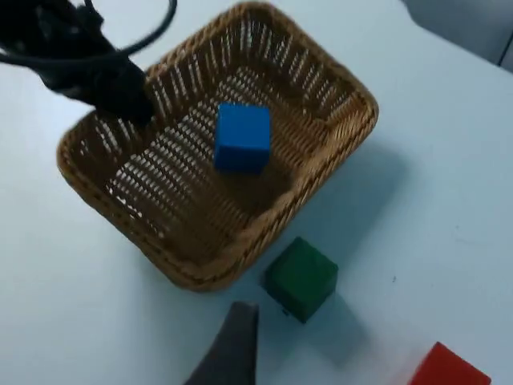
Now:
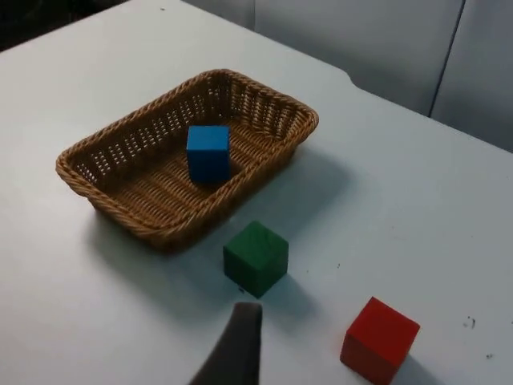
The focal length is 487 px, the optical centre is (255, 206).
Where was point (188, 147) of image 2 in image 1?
[222, 142]
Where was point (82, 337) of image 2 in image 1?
[117, 370]
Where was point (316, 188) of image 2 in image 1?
[367, 176]
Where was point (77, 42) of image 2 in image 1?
out of view
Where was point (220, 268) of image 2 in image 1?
[260, 284]
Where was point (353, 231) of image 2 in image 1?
[411, 234]
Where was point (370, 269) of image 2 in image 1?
[431, 285]
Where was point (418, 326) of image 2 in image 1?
[490, 379]
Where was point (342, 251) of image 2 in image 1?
[399, 261]
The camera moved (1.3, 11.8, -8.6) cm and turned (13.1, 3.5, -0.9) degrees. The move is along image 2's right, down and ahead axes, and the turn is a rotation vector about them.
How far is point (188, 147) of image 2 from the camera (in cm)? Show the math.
Match in image 1: (222, 142)
Lens distortion: small
With the camera's turn undone = (222, 142) rotated by (-13.1, -3.5, 0.9) degrees = (192, 253)
Disparity in y = 253 − 147 = 106 px
Pixels from centre = 253 − 206 = 47 px
Depth = (focal length × move down − pixels from centre × move ahead) ÷ disparity = (487 × 11.8 − 47 × (-8.6)) ÷ 106 = (5746.6 − (-404.2)) ÷ 106 = 6150.8 ÷ 106 = 58.0 cm
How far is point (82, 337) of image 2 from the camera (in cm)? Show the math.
Match in image 1: (117, 370)
Lens distortion: small
With the camera's turn undone = (117, 370) rotated by (-13.1, -3.5, 0.9) degrees = (62, 509)
Disparity in y = 509 − 337 = 172 px
Pixels from centre = 509 − 206 = 303 px
Depth = (focal length × move down − pixels from centre × move ahead) ÷ disparity = (487 × 11.8 − 303 × (-8.6)) ÷ 172 = (5746.6 − (-2605.8)) ÷ 172 = 8352.4 ÷ 172 = 48.6 cm
